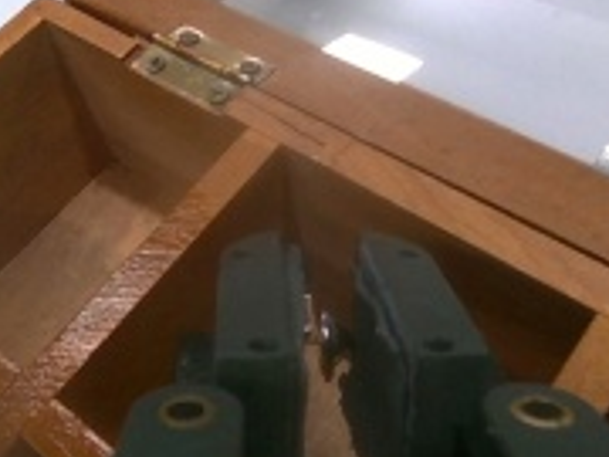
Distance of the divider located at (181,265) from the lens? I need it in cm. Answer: 12.0
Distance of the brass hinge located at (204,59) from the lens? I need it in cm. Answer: 14.2
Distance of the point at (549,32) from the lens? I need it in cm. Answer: 19.9
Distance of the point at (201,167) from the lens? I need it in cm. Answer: 15.6
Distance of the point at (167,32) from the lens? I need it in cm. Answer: 14.9
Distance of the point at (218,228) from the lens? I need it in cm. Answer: 12.3
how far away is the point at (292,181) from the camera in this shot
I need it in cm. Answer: 13.3
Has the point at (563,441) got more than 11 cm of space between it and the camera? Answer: no
